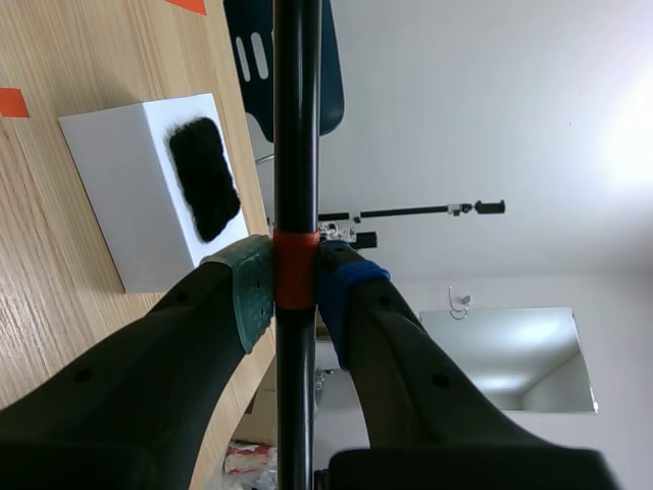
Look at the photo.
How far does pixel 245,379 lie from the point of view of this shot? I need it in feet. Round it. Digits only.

2

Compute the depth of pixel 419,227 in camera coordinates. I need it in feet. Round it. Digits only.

7

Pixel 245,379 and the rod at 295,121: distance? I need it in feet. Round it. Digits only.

2

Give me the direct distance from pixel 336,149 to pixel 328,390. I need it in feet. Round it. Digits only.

5

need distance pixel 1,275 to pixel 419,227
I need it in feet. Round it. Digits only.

6

